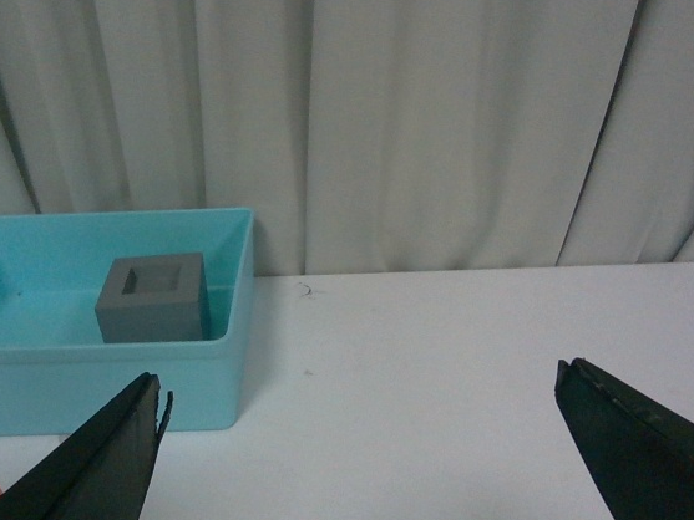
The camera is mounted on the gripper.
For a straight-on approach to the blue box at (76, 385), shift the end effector 18.0 cm left and 19.8 cm down.
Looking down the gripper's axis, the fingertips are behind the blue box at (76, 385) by 20.5 cm.
